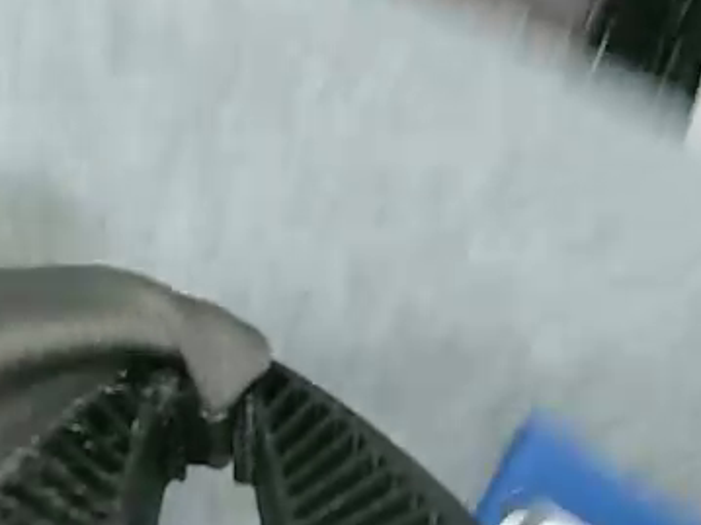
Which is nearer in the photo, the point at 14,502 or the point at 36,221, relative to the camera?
the point at 14,502

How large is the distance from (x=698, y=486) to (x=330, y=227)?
6.13 inches

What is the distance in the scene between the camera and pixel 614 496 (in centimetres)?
29.1

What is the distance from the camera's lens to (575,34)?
1.299 meters

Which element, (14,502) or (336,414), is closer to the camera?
(14,502)

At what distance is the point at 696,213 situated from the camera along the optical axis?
1.179ft

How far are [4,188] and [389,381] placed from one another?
0.502ft

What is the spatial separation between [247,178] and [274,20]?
72mm

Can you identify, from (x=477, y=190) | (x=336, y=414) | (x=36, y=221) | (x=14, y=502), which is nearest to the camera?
(x=14, y=502)

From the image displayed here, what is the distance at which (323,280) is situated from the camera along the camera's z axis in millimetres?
321

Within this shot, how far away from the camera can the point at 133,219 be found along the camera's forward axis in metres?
0.314

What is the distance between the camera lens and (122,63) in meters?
0.335

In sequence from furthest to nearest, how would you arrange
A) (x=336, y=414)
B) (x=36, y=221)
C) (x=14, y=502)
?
1. (x=36, y=221)
2. (x=336, y=414)
3. (x=14, y=502)

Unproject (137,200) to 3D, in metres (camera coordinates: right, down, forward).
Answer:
(-0.077, -0.023, 0.316)

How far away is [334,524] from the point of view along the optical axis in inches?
3.89

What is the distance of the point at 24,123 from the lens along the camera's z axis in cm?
31.9

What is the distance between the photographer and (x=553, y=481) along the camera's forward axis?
0.967 feet

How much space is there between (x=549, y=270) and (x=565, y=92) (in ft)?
0.256

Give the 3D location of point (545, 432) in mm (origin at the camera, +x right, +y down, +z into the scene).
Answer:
(64, 56, 304)

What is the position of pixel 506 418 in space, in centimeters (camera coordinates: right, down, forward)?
(5.4, 5.4, 31.7)

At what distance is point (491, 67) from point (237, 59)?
0.103m

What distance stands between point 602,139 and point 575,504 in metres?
0.148
